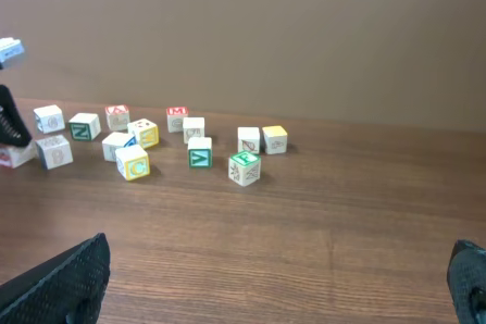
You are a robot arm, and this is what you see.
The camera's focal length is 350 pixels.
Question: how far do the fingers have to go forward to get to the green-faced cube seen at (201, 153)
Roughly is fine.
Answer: 13 inches

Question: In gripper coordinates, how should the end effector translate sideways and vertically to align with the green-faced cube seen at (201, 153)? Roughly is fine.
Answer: 4 inches left and 6 inches down

